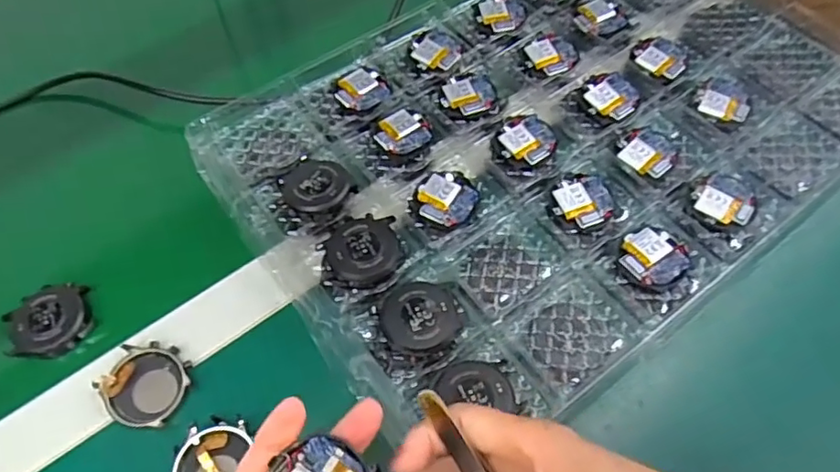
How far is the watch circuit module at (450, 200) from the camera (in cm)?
39.1
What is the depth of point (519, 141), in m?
0.410
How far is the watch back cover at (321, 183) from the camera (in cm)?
39.0
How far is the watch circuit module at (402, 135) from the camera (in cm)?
41.8
